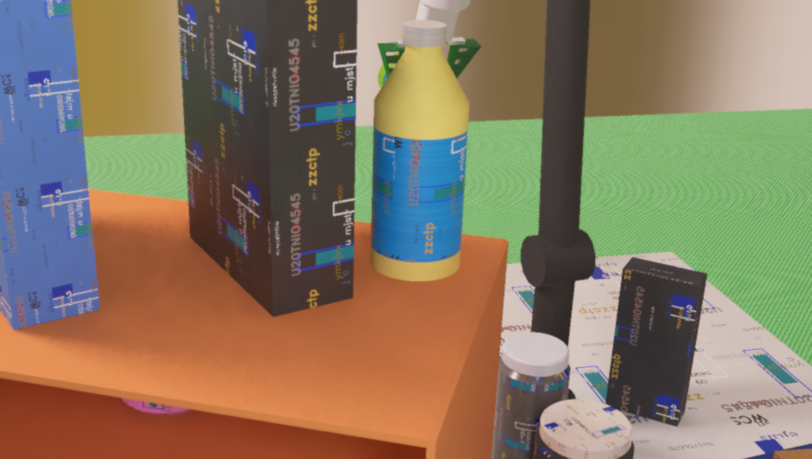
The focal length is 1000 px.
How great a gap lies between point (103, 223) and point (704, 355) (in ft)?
2.463

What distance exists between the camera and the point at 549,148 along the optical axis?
3.131ft

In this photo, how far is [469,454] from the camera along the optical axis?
71.1 centimetres

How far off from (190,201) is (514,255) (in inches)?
120.48

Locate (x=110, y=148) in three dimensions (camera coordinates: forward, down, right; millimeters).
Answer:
(4804, -390, -1422)

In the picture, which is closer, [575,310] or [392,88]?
[392,88]

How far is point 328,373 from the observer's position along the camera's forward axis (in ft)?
1.985

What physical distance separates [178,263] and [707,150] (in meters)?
4.698

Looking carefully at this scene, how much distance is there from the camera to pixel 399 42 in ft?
4.009

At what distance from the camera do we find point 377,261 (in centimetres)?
74.1

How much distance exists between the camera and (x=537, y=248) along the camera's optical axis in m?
0.978

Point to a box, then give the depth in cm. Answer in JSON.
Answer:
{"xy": [655, 339], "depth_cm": 104.9}

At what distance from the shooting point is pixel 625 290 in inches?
41.19

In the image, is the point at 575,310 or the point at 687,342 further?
the point at 575,310

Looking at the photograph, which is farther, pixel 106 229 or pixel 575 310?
pixel 575 310

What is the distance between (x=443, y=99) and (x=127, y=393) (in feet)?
0.933

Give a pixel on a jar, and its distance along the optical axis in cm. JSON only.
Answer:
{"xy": [527, 390], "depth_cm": 92.7}

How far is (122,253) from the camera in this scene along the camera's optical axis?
75.8 centimetres

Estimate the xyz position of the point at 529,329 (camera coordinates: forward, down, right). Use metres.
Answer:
(1.266, 0.127, 0.156)
